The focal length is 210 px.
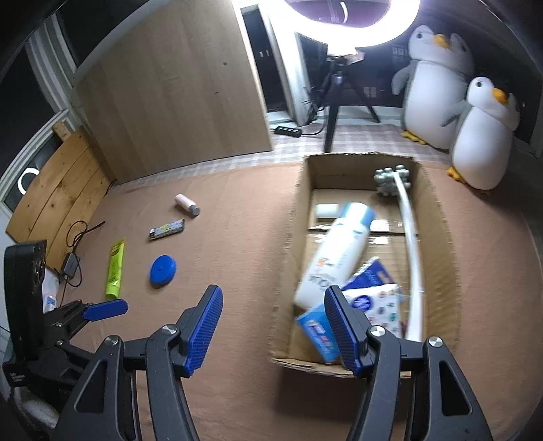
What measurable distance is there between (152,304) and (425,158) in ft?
1.830

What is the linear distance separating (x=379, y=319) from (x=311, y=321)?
0.063 meters

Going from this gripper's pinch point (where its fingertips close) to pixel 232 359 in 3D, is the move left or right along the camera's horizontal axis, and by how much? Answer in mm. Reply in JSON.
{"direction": "left", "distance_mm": 48}

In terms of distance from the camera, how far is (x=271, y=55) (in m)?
0.356

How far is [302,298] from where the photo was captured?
210mm

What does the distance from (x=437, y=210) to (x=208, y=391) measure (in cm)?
34.6

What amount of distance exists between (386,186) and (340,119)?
0.284 m

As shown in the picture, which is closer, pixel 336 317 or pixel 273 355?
pixel 336 317

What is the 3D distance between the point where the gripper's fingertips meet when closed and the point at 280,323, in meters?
0.067

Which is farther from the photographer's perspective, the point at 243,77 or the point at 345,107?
the point at 345,107

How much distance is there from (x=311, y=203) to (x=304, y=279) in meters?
0.128

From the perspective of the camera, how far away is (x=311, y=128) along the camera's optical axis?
1.418ft

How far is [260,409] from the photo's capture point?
173 millimetres

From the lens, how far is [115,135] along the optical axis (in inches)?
17.07

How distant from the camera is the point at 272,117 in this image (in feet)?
1.597

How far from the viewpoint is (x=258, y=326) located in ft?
0.762

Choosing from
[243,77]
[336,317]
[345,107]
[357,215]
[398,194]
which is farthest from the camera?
[345,107]

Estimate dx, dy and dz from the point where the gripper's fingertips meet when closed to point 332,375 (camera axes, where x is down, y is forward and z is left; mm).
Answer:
(71, 1, -45)

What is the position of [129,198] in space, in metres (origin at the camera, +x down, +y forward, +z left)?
(-0.105, 0.490, 0.406)

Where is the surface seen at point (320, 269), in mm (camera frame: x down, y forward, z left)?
(36, 216, -52)

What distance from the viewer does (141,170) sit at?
52.1 centimetres

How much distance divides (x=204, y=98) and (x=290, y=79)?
18.8 centimetres

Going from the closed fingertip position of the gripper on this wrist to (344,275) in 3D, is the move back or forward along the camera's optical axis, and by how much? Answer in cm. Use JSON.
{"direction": "forward", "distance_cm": 8.0}

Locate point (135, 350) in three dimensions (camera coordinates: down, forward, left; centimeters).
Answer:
(4.7, 6.3, 5.6)

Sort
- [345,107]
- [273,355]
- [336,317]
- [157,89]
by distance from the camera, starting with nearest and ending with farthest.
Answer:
1. [336,317]
2. [273,355]
3. [157,89]
4. [345,107]

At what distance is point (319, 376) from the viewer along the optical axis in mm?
183

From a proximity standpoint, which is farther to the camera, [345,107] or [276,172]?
[345,107]
